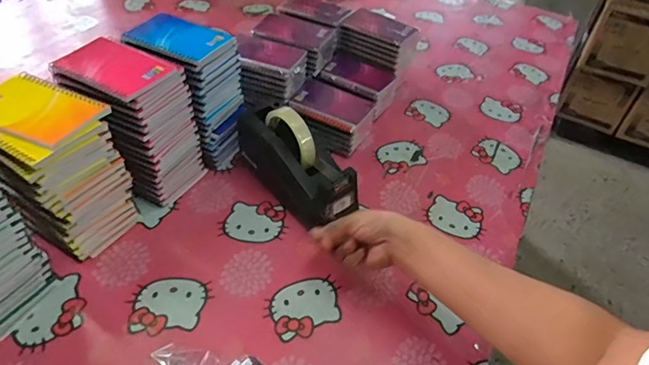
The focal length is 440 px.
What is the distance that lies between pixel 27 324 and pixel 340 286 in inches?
13.98

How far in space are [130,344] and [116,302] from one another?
58 mm

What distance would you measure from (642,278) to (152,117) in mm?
1802

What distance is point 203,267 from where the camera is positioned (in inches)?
22.44

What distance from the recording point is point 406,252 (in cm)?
46.9

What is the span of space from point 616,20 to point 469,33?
1015mm

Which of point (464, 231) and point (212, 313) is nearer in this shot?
point (212, 313)

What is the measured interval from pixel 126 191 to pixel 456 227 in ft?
1.50

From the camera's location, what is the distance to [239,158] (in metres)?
0.70

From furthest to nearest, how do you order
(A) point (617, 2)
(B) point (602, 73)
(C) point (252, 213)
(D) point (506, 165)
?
(B) point (602, 73) > (A) point (617, 2) > (D) point (506, 165) > (C) point (252, 213)

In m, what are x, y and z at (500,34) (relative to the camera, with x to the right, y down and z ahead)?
(0.453, -0.379, 1.108)

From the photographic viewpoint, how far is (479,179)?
2.348 ft

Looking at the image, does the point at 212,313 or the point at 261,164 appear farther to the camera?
the point at 261,164

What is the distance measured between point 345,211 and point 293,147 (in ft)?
0.37

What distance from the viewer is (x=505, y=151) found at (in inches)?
30.13

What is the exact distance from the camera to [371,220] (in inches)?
19.69

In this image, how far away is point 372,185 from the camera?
69.2cm

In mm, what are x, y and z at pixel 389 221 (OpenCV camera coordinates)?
(73, 43, 490)

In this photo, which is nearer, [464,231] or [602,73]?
[464,231]

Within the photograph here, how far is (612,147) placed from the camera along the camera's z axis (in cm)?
208.3

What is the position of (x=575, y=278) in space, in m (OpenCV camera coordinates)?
(0.863, 0.329, 1.508)

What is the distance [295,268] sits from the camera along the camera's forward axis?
0.57 meters

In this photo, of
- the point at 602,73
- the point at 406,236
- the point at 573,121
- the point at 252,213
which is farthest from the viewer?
the point at 573,121
